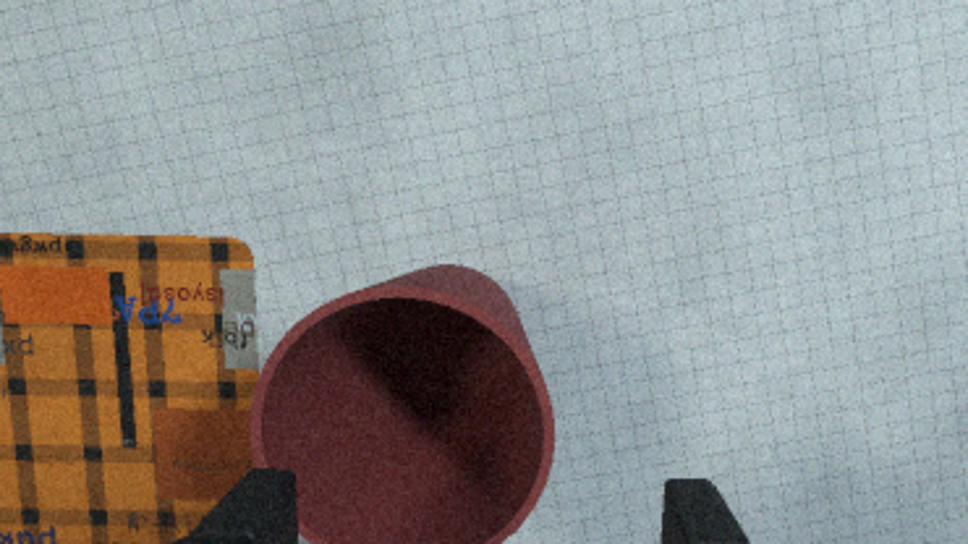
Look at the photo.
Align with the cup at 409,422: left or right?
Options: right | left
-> left
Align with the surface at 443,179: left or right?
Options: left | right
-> left
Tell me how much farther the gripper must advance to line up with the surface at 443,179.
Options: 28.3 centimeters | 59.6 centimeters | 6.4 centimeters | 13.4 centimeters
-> 13.4 centimeters
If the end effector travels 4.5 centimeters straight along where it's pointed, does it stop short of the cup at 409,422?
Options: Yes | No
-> Yes
